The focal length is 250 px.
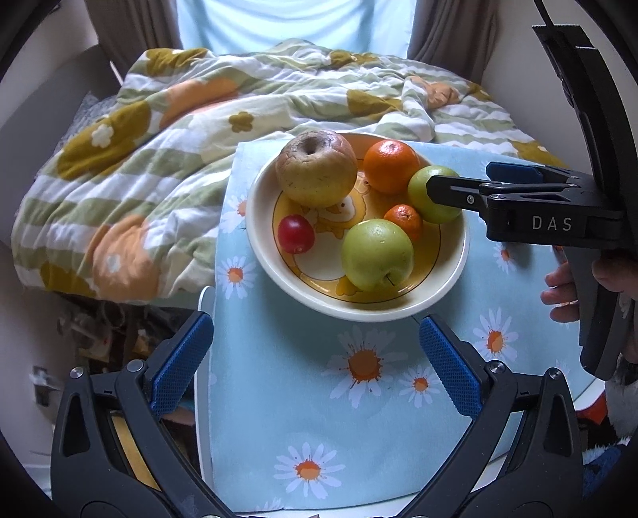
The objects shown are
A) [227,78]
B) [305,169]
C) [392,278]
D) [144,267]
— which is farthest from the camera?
[227,78]

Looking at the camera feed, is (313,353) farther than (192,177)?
No

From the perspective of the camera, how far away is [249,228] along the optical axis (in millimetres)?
186

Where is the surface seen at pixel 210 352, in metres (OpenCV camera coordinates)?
(-0.085, 0.086, 0.170)

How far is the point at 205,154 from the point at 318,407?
578mm

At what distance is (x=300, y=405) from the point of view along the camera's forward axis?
6.09 inches

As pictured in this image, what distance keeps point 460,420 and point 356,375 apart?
0.356ft

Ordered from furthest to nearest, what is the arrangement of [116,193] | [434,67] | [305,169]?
1. [434,67]
2. [116,193]
3. [305,169]

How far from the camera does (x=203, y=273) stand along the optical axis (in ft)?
1.29

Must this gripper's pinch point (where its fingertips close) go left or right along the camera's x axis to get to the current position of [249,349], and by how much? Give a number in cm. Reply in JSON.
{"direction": "left", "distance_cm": 5.3}

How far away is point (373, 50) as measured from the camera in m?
1.09

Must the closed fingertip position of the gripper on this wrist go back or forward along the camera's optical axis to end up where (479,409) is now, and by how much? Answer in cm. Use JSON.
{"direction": "back", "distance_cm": 7.9}

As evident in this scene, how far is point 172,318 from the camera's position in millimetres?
594

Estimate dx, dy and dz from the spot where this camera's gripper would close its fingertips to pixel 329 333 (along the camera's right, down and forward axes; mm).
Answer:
(10, 35, 53)

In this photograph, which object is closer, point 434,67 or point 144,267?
point 144,267

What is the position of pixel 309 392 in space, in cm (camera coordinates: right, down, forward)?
(-0.6, 11.1, 16.0)

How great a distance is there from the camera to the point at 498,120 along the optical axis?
659 millimetres

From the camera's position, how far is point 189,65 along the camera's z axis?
586 millimetres

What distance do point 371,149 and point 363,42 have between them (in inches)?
53.92

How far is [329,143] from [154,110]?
0.65 m

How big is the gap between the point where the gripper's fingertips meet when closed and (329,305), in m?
0.03

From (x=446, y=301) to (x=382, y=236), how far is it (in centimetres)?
9.7

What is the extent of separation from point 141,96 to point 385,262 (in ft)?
3.12

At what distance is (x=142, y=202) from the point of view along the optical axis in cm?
47.5

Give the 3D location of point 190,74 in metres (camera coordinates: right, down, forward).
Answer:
(-0.419, -0.560, 0.584)

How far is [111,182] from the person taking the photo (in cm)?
44.6
